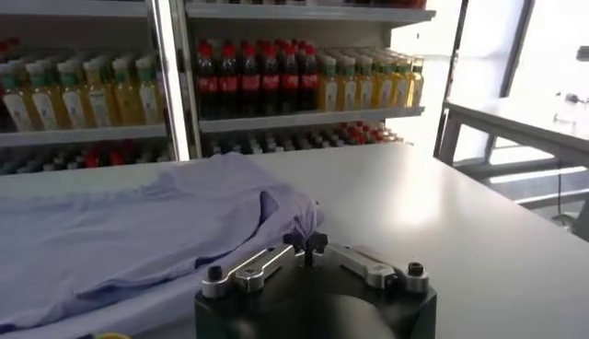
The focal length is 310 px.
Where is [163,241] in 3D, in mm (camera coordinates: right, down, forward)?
(-149, 75, 337)

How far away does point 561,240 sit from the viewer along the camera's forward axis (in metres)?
0.348

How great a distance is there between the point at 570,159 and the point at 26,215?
1.027 meters

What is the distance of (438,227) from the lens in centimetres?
37.1

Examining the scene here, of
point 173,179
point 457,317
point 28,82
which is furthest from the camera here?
point 28,82

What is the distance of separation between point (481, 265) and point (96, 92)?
1085 millimetres

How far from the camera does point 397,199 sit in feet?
1.422

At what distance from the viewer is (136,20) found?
3.838ft

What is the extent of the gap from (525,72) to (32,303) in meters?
2.578

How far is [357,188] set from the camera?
46.4 cm

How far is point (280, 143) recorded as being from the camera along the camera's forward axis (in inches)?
50.59

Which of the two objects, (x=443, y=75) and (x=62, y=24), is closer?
(x=62, y=24)

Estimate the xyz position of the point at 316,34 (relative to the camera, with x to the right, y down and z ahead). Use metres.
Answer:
(0.082, -0.624, 1.368)

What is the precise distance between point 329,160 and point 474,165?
222.7 cm

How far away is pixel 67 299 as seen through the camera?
0.249m

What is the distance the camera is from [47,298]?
0.262 metres

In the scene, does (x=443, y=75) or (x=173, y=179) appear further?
(x=443, y=75)

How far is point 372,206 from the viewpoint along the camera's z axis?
1.360ft

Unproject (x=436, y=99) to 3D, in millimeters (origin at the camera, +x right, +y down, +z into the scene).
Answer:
(826, -443, 1808)

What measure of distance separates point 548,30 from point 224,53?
2085 mm

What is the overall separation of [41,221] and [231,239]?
0.811 feet

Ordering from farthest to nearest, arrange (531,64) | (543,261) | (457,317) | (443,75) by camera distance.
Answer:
(531,64)
(443,75)
(543,261)
(457,317)

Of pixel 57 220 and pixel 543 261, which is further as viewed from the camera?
pixel 57 220
